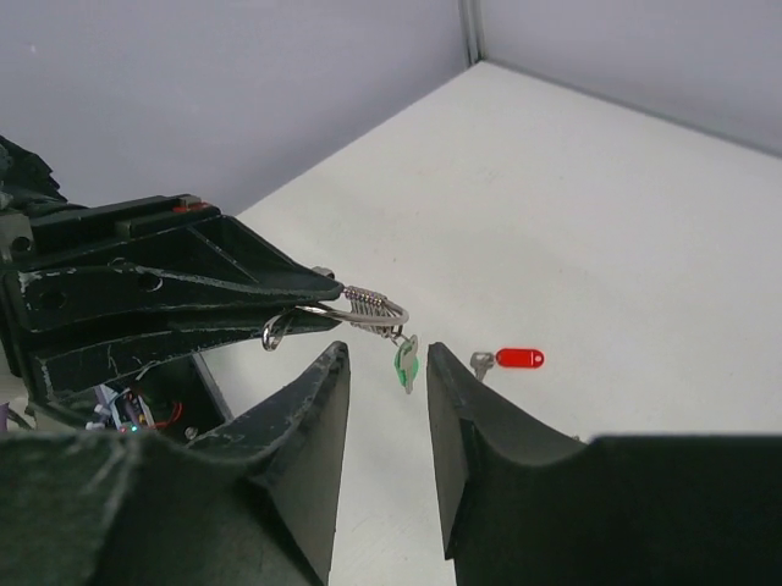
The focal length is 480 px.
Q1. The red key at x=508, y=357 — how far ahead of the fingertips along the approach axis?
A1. 7.3 inches from the fingertips.

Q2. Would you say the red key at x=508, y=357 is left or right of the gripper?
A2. Right, judging by the image.

